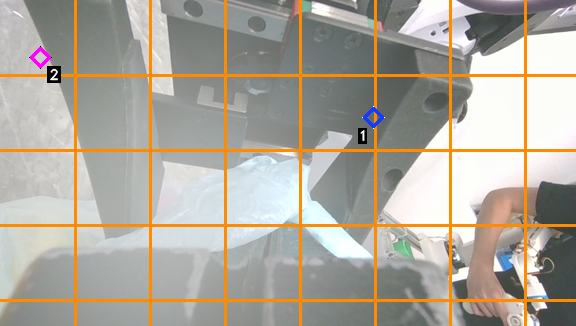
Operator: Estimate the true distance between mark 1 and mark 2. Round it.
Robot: 13 in
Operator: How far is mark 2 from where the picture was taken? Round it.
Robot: 11 in
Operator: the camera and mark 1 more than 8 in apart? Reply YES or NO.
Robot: NO
